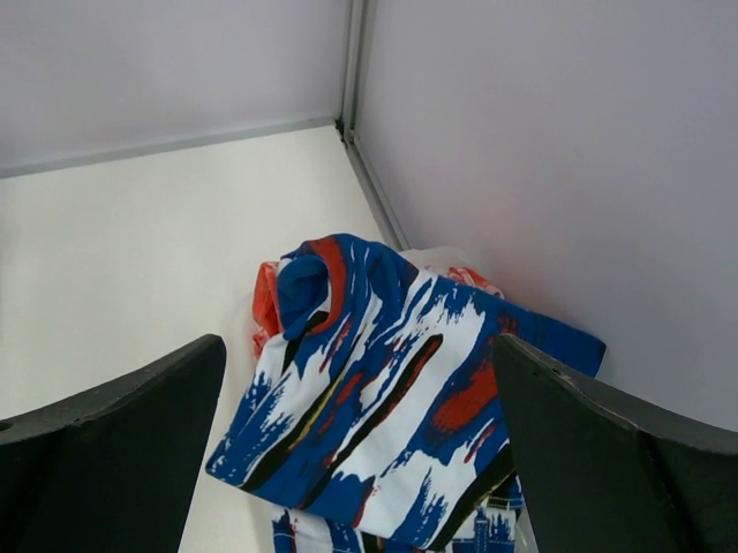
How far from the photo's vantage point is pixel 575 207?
0.335 meters

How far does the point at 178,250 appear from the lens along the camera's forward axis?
569 millimetres

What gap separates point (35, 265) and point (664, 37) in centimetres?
64.6

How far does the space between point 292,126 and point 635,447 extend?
2.324 ft

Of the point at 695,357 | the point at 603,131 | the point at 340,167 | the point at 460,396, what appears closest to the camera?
the point at 695,357

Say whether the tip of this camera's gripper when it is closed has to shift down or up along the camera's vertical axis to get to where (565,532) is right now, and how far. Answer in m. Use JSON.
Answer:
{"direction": "down", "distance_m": 0.034}

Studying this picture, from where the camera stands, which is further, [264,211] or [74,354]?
[264,211]

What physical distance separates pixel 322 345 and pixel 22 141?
0.565 m

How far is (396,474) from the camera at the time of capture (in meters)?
0.355

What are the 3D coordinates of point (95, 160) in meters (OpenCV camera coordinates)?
(-0.385, -0.168, 0.629)

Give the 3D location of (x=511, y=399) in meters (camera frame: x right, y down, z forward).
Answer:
(0.041, 0.034, 0.130)

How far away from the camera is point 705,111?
0.237 m

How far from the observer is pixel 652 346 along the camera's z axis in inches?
11.80

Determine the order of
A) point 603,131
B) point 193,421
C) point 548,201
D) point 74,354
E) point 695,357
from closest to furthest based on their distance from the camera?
point 193,421 < point 695,357 < point 603,131 < point 548,201 < point 74,354

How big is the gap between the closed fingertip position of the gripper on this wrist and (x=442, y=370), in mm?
192

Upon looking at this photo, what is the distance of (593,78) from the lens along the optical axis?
295mm

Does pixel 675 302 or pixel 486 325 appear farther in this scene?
pixel 486 325

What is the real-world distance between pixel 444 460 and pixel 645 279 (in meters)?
0.197

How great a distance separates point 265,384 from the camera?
32.0 cm

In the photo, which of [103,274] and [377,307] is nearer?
[377,307]

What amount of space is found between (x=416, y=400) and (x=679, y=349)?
0.575ft

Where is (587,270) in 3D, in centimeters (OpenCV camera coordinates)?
(16.5, -0.8, 33.9)

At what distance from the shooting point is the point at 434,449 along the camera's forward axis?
35.2cm

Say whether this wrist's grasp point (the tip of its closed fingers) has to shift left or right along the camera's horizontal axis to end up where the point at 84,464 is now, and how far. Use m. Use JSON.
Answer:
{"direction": "left", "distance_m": 0.044}

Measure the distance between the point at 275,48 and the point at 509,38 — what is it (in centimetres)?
36.2

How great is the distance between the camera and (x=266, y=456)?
32.5 cm

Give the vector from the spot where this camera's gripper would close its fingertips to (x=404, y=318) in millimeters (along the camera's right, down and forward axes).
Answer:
(28, 6, 167)
